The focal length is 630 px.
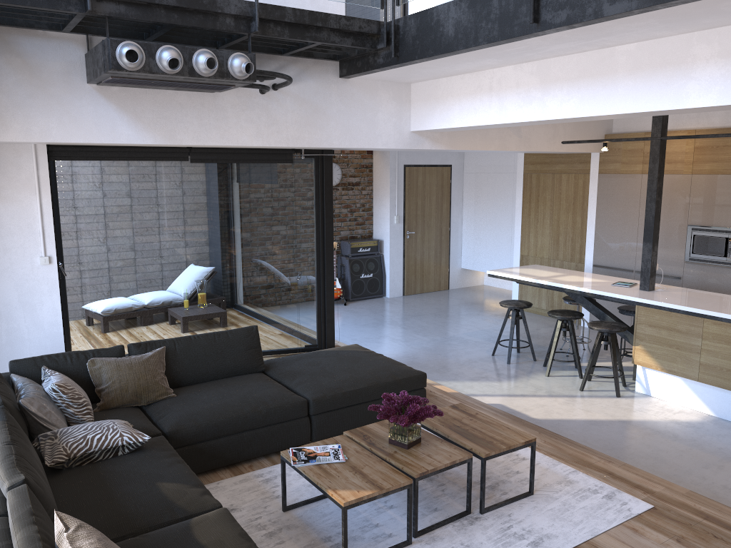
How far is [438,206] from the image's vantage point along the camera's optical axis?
10.5 metres

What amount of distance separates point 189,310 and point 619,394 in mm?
4130

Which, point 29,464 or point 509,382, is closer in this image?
point 29,464

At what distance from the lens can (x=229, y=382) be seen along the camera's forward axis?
4477 millimetres

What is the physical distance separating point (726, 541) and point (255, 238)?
456cm

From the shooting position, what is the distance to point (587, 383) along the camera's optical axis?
6.16 meters

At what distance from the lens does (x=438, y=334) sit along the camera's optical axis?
8.00 meters

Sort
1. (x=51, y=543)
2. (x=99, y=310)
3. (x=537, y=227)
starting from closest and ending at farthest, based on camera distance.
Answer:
1. (x=51, y=543)
2. (x=99, y=310)
3. (x=537, y=227)

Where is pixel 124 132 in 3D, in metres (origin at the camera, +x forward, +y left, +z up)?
(4.72, 1.80, 1.13)

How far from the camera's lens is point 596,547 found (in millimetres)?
3149

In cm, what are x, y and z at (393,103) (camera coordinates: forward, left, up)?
(602, -27, 172)

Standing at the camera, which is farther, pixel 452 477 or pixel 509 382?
pixel 509 382

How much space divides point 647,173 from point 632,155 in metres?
0.30

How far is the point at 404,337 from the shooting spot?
7871mm

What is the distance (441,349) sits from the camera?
731 centimetres

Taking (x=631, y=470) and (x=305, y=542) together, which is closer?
(x=305, y=542)

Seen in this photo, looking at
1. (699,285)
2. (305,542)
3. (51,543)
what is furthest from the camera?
(699,285)

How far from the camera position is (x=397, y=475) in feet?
10.3

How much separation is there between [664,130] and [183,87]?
13.9ft

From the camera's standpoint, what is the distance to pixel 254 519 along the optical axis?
340 cm

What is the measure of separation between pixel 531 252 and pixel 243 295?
451 cm

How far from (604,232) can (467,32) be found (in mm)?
4483

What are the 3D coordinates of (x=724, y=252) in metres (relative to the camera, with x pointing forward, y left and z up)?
(6.76, -3.84, 0.34)
